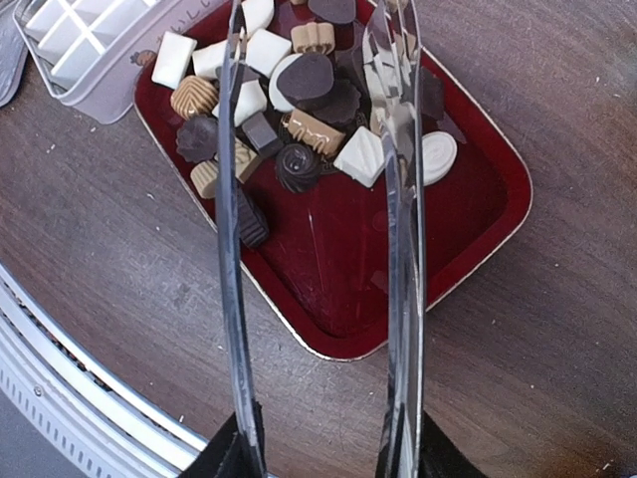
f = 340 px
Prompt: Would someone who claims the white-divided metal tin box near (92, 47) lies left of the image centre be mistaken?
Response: no

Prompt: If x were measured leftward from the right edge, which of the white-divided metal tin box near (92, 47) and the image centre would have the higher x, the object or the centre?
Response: the object

